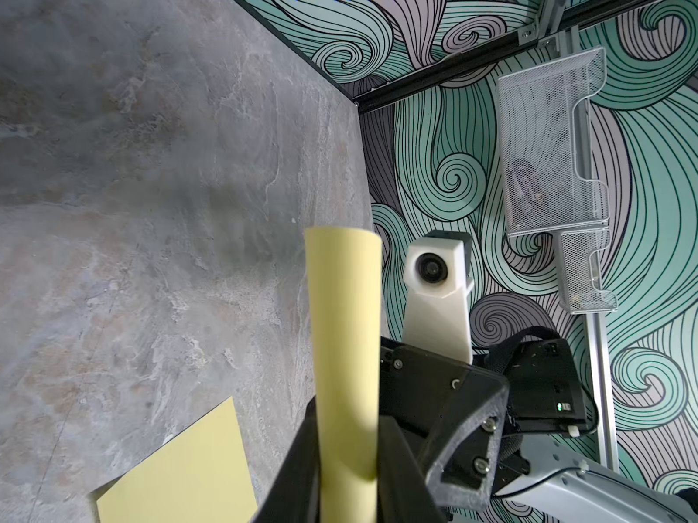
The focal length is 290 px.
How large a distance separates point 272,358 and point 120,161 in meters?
0.234

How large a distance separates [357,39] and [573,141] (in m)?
0.417

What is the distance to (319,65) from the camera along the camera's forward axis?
0.579 m

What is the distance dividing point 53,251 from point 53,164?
0.055 m

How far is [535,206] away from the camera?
539mm

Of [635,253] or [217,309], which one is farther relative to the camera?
[635,253]

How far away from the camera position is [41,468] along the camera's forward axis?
0.557 ft

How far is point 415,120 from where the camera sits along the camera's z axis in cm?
69.6

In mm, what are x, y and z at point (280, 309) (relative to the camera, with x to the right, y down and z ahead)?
(-87, 57, 372)

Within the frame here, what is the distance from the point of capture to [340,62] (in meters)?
0.589

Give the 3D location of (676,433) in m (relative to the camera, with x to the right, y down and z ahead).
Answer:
(0.626, 0.306, 0.553)

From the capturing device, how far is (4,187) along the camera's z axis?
0.175 meters

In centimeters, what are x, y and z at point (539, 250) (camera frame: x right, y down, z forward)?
(40.1, -2.1, 61.9)

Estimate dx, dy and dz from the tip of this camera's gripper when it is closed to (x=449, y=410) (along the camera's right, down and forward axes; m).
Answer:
(0.049, 0.016, 0.046)

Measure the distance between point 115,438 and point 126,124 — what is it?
8.74 inches

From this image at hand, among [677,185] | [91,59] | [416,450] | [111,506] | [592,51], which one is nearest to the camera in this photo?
[416,450]

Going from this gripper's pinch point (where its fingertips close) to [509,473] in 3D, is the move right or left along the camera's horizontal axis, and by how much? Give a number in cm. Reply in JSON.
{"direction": "right", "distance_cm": 14.8}

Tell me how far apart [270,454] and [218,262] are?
8.26 inches

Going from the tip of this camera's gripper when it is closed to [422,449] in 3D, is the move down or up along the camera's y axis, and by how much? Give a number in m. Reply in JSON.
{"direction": "down", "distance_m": 0.027}

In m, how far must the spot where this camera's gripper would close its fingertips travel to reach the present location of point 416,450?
0.057

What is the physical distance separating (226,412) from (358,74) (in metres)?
0.637

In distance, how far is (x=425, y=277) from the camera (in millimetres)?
199

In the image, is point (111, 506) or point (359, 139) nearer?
point (111, 506)

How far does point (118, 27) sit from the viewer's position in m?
0.239

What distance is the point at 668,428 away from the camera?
0.558 metres

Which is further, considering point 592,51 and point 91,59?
point 592,51

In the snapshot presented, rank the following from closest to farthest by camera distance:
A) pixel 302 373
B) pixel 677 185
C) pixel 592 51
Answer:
pixel 302 373 < pixel 592 51 < pixel 677 185
